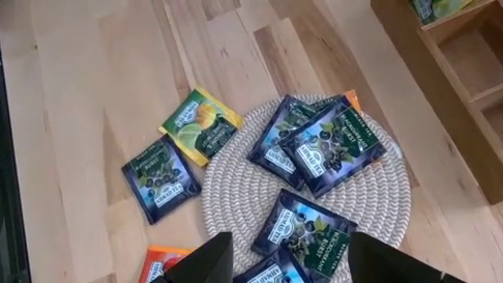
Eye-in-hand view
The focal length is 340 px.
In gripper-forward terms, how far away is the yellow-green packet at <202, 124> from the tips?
~0.257 m.
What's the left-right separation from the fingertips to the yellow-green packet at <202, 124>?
Left 0.076 m.
